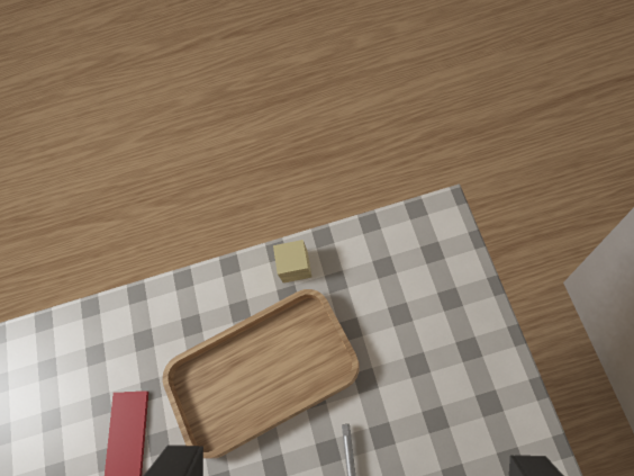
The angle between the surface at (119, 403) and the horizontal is 0°.
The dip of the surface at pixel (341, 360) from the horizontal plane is 0°.
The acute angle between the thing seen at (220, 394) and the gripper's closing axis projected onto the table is 29°.
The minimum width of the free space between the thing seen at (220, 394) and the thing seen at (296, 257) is 1.7cm.
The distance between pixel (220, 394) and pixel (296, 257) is 14.6cm.
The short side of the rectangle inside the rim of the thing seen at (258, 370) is 8.9cm.
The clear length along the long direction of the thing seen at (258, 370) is 16.1cm.
